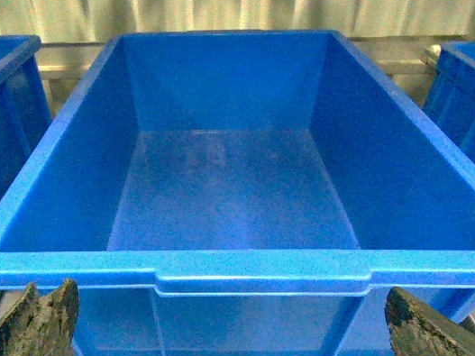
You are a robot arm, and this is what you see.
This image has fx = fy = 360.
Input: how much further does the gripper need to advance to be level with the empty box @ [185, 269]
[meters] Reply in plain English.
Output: Along the gripper's pointing direction, the empty box @ [185, 269] lies ahead of the fingertips by 0.078 meters.
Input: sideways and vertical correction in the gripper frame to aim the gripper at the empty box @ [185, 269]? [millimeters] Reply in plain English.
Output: To line the gripper up with the empty box @ [185, 269] in its own frame, it should move 18 millimeters to the left and 54 millimeters down.
